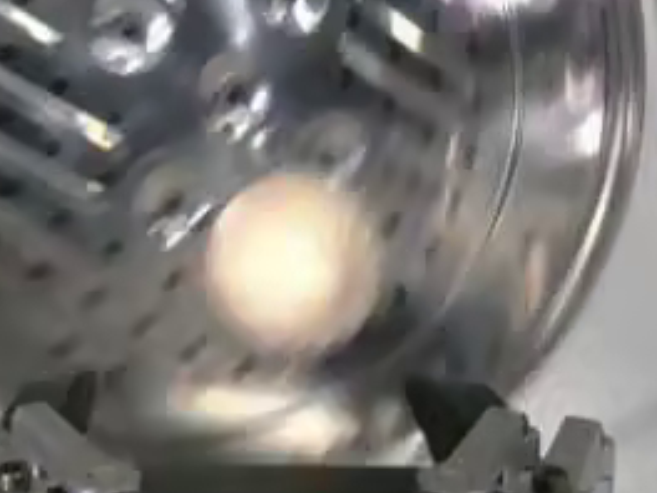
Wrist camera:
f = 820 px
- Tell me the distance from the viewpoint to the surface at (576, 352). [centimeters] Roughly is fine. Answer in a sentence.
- Looking through the camera, the surface at (576, 352) is about 64cm away.
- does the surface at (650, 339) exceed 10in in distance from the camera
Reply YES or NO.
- YES.
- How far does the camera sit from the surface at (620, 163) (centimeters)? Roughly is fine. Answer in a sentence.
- Along the camera's viewing axis, the surface at (620, 163) is 38cm out.
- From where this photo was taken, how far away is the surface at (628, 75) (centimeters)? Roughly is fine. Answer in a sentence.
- The z-distance from the camera to the surface at (628, 75) is 37cm.
